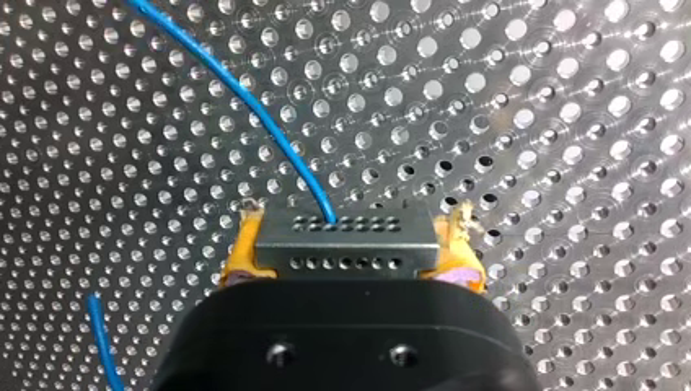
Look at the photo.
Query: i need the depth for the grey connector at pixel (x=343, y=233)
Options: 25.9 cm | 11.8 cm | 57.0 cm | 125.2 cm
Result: 11.8 cm
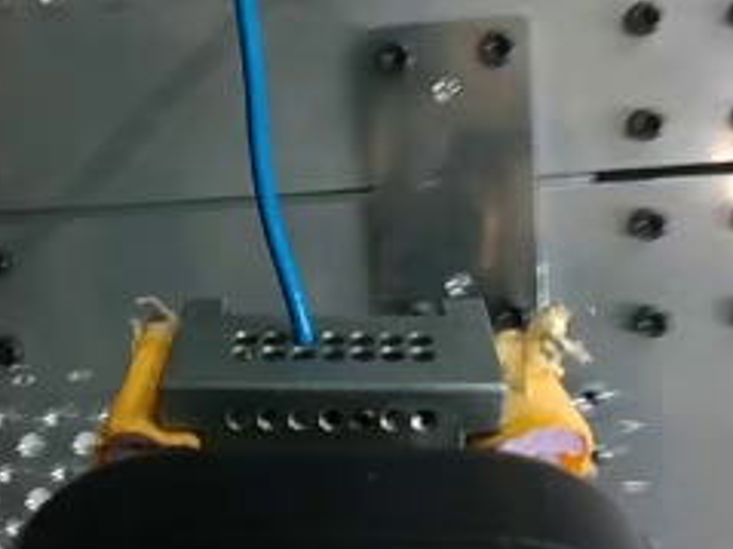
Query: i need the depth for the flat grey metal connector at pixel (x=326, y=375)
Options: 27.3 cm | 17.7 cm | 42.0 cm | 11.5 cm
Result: 11.5 cm
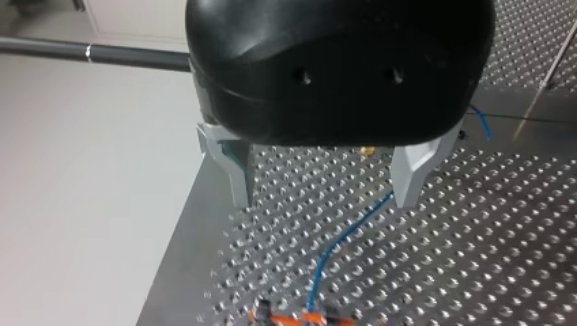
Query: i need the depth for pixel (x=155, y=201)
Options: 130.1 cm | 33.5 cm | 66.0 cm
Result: 130.1 cm
